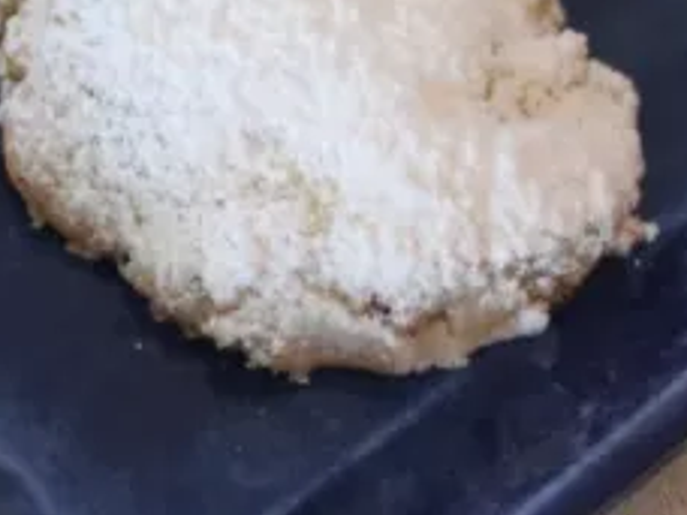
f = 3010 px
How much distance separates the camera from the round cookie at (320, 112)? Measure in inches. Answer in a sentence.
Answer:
It's roughly 10.5 inches from the lens.
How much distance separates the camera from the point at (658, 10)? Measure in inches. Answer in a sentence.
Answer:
It's roughly 11.5 inches from the lens.
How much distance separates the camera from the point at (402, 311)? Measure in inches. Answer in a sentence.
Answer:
It's roughly 10.3 inches from the lens.
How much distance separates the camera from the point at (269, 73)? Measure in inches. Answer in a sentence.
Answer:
It's roughly 10.6 inches from the lens.
